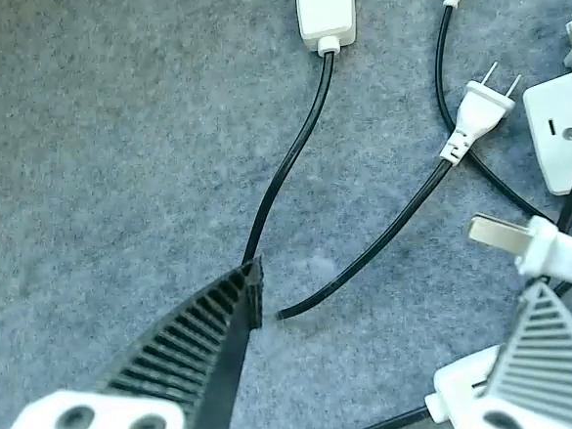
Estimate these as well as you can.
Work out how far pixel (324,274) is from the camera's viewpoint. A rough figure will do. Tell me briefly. Approximately 24 cm.
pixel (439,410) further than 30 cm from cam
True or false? false
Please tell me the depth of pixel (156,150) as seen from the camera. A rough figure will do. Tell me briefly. 28 cm.
